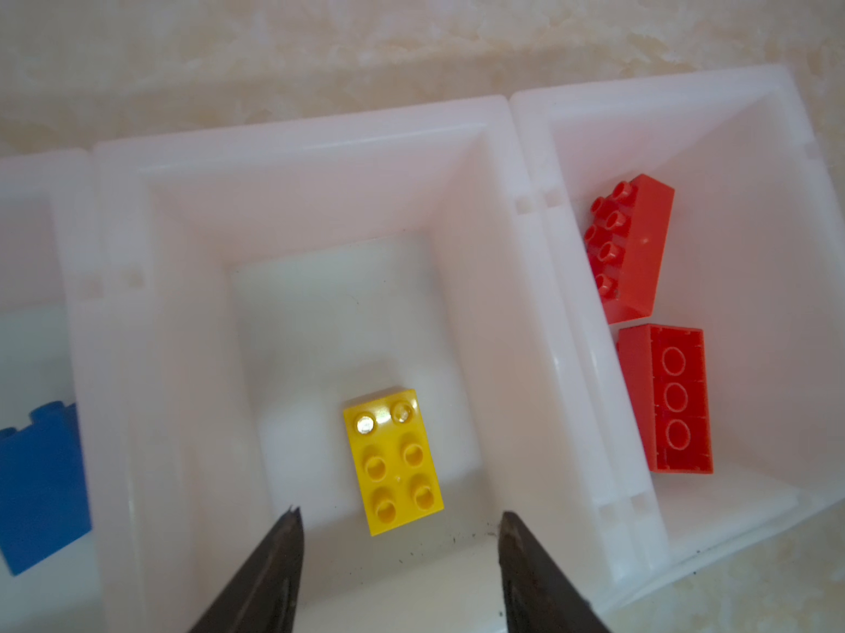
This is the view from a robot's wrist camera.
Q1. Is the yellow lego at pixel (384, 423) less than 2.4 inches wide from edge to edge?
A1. Yes

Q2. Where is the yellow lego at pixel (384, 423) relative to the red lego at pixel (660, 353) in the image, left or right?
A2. Left

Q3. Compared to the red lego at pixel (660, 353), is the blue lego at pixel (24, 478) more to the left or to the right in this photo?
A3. Left

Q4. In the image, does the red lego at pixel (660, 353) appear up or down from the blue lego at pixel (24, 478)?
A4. Up

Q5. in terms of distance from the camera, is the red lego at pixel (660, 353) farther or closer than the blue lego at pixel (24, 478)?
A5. Farther

